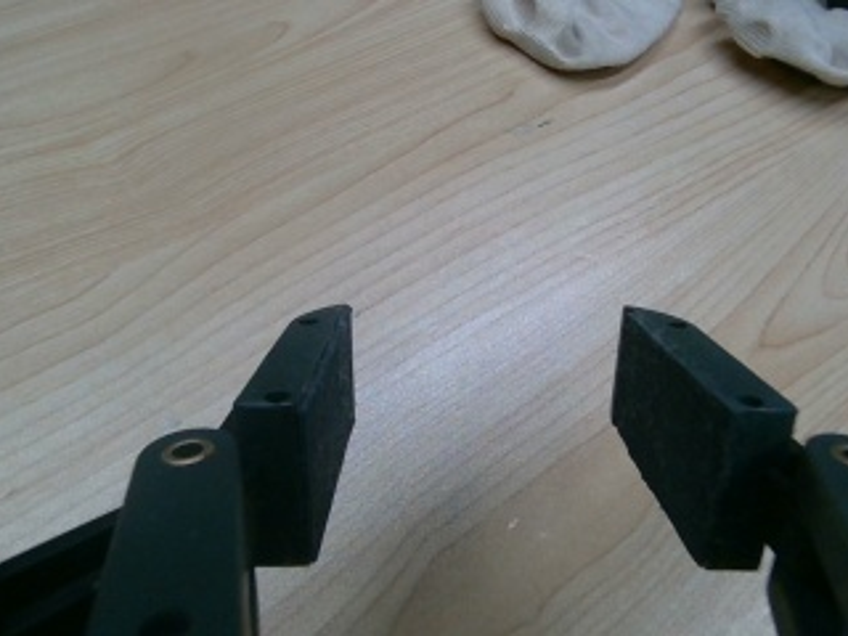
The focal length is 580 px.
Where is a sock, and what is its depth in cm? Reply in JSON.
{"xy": [579, 33], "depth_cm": 22.5}
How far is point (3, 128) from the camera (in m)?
0.20
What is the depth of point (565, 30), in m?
0.23
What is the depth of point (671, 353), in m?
0.08
